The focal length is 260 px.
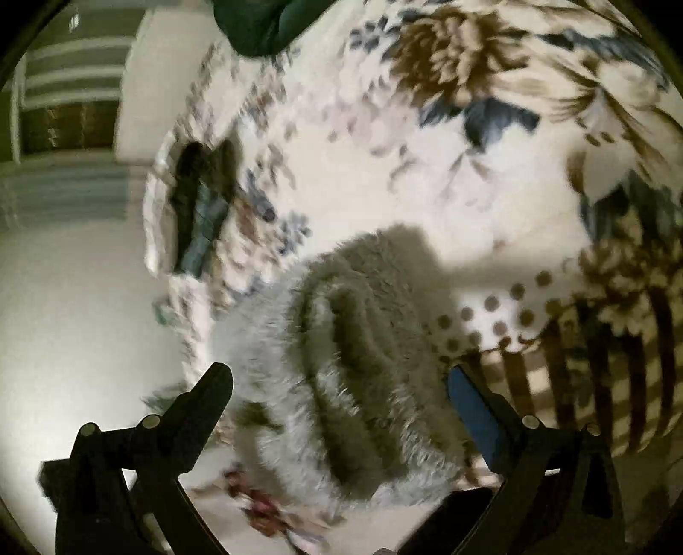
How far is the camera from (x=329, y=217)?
0.280m

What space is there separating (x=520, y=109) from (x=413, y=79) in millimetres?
111

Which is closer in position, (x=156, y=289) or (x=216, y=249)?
(x=216, y=249)

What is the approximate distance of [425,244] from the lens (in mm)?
202

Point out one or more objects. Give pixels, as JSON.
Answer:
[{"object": "pants", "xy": [342, 367]}]

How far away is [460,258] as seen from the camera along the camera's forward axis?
182 millimetres

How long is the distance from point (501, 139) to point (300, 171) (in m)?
0.245

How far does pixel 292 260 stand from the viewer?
0.331 m

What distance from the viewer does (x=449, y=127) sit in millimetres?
174

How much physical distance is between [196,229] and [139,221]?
2.243 metres

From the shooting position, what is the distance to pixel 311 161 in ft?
0.976

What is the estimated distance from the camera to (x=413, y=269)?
0.212m

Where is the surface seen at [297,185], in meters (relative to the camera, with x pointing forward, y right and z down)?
(0.319, -0.055, -0.132)

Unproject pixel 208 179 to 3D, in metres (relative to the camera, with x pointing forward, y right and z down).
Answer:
(0.440, -0.259, -0.213)

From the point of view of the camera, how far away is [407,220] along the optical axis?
21.3cm

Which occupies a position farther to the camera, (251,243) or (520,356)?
(251,243)

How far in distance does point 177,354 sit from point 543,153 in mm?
2398
